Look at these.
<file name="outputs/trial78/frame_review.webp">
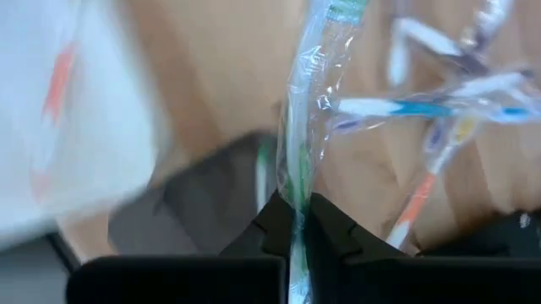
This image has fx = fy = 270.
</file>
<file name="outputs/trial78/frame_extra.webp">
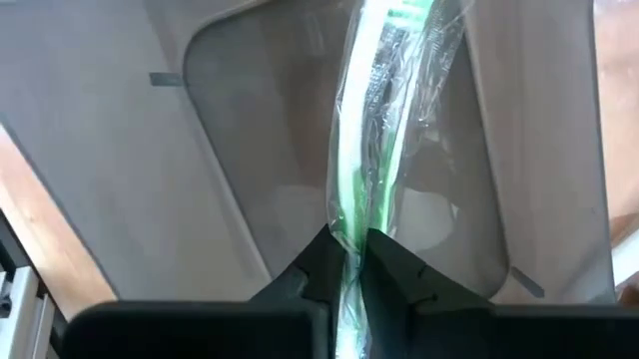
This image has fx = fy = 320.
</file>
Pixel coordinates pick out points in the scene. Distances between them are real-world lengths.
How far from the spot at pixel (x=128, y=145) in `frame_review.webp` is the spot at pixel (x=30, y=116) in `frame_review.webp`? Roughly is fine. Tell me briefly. Best guess: 8 cm.
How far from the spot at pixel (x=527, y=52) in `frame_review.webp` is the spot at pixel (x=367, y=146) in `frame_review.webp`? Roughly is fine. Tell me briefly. Around 17 cm, point to point.
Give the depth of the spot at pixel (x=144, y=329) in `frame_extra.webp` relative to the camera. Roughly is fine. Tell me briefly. The depth is 4 cm.
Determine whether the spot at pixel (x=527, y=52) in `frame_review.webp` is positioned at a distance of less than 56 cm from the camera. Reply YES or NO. YES
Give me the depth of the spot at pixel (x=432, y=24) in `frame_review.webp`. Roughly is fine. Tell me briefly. 25 cm or so.
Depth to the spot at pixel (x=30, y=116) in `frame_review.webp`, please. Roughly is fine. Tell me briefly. Approximately 23 cm.
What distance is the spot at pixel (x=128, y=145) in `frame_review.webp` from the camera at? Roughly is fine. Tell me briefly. About 25 cm from the camera.
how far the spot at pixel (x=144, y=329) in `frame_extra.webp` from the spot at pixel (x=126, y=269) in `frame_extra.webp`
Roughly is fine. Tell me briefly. I get 16 cm.
